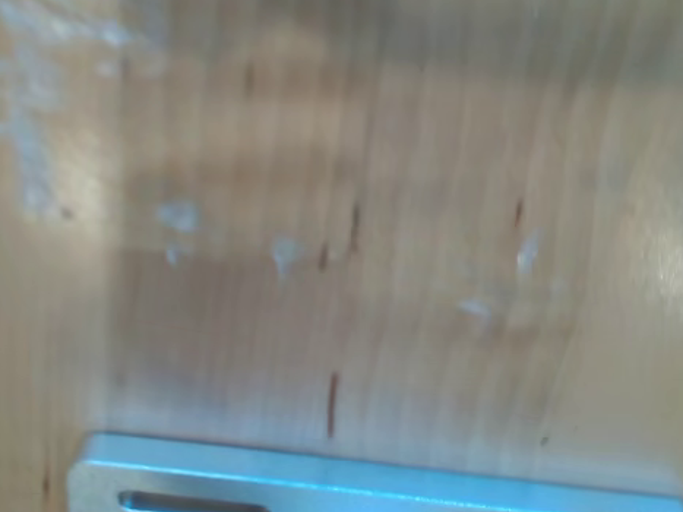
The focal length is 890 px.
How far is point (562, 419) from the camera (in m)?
0.182
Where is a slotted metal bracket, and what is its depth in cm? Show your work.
Location: (378, 496)
Edge pixels: (69, 493), (655, 493)
Apparent size = 655 - 69 = 586 px
Real size ≈ 12.4 cm
Depth = focal length * real size / apparent size = 890 * 12.4 / 586 = 18.8 cm
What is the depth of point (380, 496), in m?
0.187
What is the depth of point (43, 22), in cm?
14.8
